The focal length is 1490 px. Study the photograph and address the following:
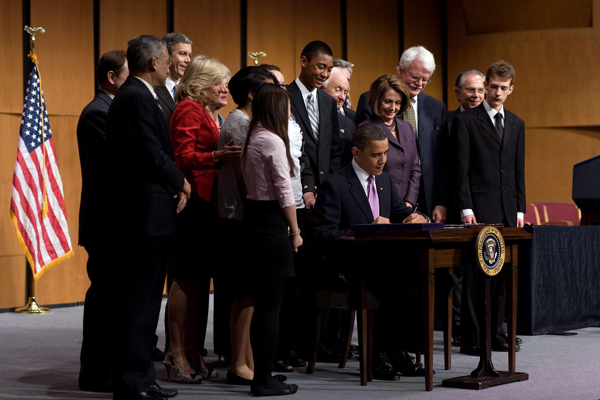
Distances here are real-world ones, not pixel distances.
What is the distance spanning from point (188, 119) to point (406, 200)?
199cm

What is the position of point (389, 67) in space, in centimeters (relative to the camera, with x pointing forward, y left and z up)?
(1956, -117, 174)

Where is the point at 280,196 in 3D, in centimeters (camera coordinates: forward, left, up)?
(646, 9, 2)

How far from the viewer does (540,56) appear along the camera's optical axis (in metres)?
20.1

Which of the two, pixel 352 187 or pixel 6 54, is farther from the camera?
pixel 6 54

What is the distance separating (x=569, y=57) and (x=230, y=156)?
13619 mm

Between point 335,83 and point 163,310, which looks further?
point 163,310

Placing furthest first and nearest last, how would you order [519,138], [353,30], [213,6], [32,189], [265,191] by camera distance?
[353,30] → [213,6] → [32,189] → [519,138] → [265,191]

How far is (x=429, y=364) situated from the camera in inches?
262

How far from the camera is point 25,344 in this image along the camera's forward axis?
31.7ft

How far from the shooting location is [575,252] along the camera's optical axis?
423 inches

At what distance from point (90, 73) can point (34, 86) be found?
1.38 m

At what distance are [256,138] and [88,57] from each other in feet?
25.9

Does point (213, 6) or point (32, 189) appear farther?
point (213, 6)

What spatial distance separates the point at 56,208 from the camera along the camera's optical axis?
517 inches

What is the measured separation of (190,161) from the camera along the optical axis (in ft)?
23.6

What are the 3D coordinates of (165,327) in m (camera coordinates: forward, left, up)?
(8.02, 0.72, -0.69)

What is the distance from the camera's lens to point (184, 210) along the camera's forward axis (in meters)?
7.23

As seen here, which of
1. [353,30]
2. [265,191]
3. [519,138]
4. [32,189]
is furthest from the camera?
[353,30]

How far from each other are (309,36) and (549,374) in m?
10.7

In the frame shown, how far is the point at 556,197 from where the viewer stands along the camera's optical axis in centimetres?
1997

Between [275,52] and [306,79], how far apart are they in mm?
8571

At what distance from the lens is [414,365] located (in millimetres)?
7559
